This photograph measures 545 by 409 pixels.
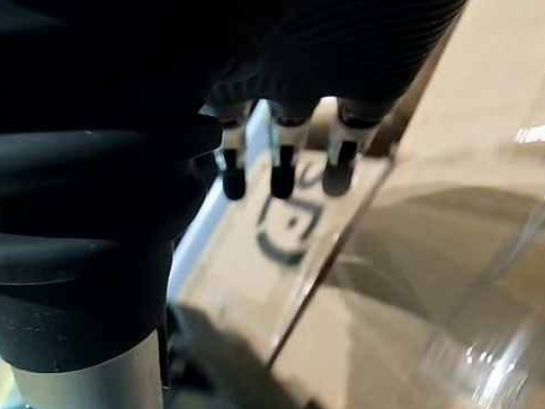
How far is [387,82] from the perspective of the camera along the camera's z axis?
0.101 m

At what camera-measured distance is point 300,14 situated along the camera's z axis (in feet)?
0.249

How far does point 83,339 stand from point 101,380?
12 mm

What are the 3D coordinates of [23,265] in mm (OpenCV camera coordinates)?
(-37, 9, 47)

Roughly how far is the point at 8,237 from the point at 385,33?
0.086 m

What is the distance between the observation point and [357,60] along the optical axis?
92mm

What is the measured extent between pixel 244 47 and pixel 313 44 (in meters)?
0.029

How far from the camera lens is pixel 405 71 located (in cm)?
9.8

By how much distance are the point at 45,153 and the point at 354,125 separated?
0.341 feet

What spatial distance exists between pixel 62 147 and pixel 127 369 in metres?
0.046

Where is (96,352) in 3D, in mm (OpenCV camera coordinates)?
(-33, 28, 59)

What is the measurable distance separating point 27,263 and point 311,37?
0.074m

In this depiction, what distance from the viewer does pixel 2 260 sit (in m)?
0.046

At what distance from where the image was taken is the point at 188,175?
2.41 inches

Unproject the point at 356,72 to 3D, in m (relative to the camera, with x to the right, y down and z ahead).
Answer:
(0.022, -0.035, 0.096)

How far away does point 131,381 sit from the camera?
0.067 meters

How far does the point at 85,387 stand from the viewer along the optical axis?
0.203 ft

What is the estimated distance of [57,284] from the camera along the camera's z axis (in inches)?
2.02
